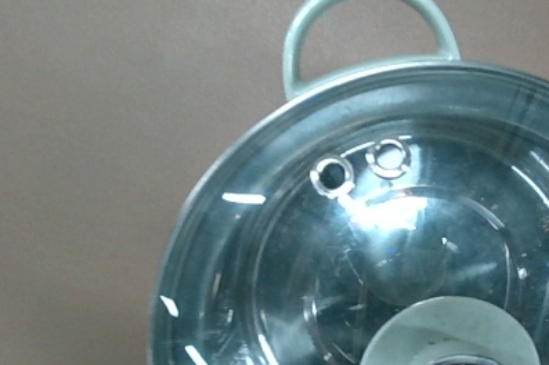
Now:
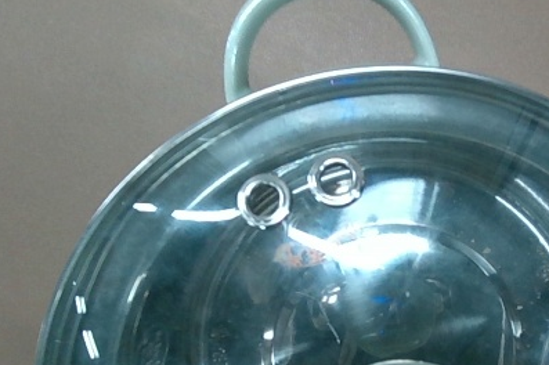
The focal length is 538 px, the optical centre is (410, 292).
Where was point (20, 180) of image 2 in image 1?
[71, 163]
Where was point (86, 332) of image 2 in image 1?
[182, 293]
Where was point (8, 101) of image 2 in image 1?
[57, 91]
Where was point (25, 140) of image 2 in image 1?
[74, 126]
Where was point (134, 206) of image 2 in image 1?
[221, 185]
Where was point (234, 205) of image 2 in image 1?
[298, 180]
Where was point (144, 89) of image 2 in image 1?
[179, 74]
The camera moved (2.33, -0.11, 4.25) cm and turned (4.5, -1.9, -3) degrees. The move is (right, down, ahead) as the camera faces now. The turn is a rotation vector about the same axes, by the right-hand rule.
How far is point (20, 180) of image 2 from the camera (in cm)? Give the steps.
Match in image 1: (71, 163)
Lens distortion: too large to triangulate
Depth: about 29.0 cm
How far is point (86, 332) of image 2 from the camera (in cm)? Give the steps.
Match in image 1: (182, 293)
Lens distortion: small
Corrected for the turn = (182, 293) rotated by (-4.5, 1.9, 3) degrees = (201, 324)
Disparity in x = 201 - 86 = 115 px
Pixels from centre = 201 - 410 = -209 px
Depth = (focal length * move right - pixels from centre * move ahead) / disparity = (538 * 2.33 - (-209) * 4.25) / 115 = (1253.54 - (-888.25)) / 115 = 2141.79 / 115 = 18.6 cm
